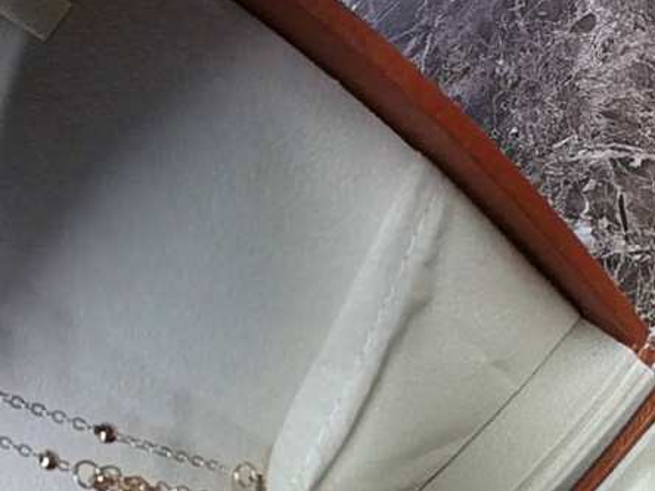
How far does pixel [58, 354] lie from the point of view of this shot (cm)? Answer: 8.7cm
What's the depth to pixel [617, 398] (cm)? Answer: 8.8cm
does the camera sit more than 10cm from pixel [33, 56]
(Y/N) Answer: N
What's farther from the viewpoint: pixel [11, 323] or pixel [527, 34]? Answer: pixel [527, 34]
